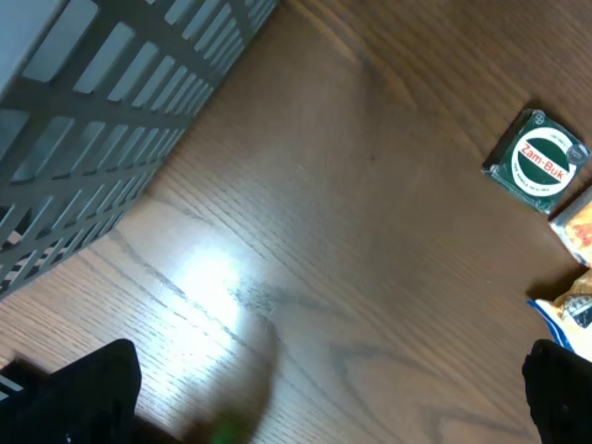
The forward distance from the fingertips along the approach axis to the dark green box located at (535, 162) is 9.7 inches.
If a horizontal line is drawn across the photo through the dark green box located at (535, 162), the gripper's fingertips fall below it.
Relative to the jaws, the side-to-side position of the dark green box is 6.7 inches right.
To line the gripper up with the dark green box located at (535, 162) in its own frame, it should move 6.7 inches right and 1.1 inches down.
